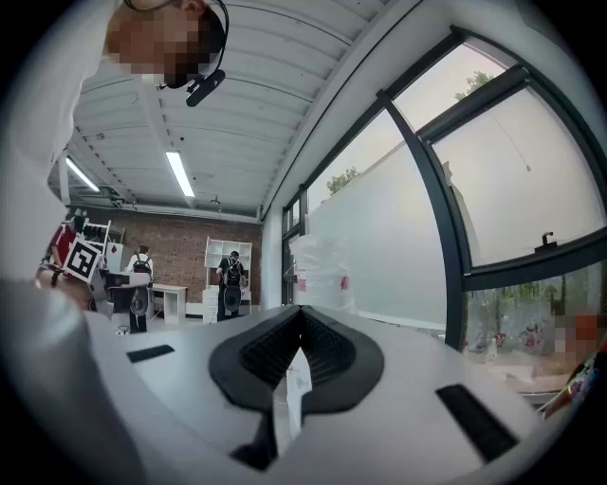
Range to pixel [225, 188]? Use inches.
107.0
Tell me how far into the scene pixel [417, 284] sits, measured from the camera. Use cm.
68.7
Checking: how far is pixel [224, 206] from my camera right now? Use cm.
342.8
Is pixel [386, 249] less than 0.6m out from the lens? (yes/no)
no
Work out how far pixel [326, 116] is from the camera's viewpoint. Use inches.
45.2
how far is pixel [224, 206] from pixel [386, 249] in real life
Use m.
3.767
